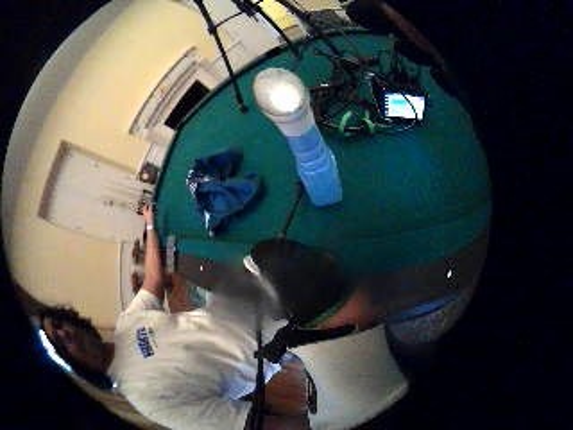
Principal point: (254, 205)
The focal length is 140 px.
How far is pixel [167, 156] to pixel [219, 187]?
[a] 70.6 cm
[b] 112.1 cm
[b]

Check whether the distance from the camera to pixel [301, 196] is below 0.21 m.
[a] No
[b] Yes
[a]

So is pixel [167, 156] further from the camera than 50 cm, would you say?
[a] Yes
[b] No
[a]

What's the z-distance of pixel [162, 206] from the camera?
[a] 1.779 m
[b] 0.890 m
[b]

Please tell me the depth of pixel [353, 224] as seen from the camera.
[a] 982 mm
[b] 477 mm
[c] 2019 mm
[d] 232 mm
[d]

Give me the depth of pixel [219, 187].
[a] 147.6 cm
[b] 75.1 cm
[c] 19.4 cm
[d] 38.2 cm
[d]

